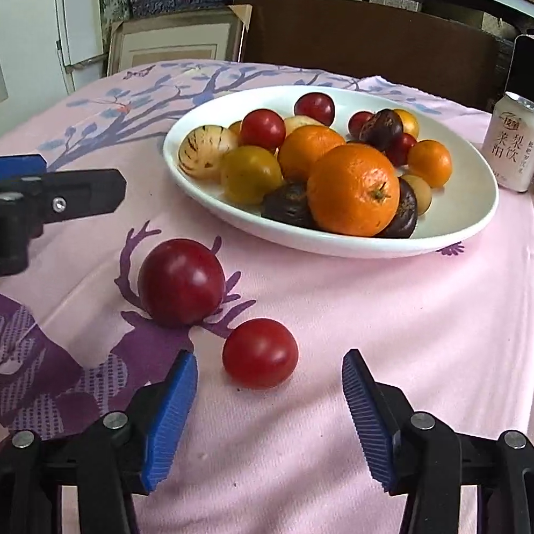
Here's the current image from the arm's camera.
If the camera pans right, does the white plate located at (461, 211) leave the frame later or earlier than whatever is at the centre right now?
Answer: later
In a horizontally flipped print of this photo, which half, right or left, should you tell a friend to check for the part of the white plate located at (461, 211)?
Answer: left
